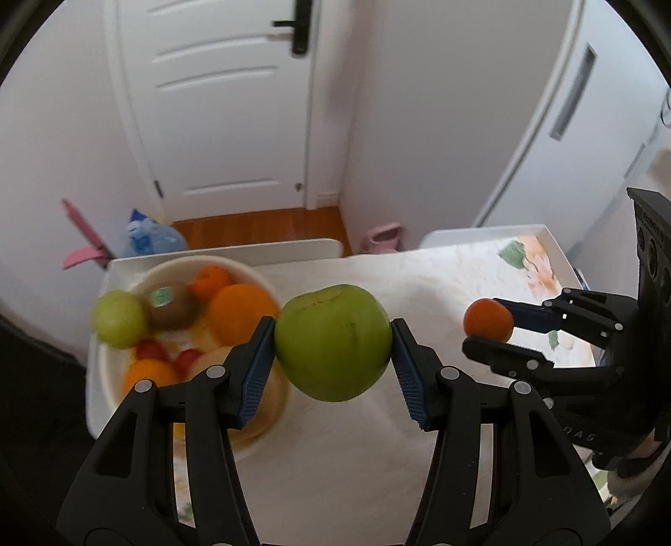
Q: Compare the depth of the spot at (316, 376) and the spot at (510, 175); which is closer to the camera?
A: spot at (316, 376)
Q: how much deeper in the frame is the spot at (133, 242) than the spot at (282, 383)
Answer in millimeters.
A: 438
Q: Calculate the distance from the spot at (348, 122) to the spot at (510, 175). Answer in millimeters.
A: 825
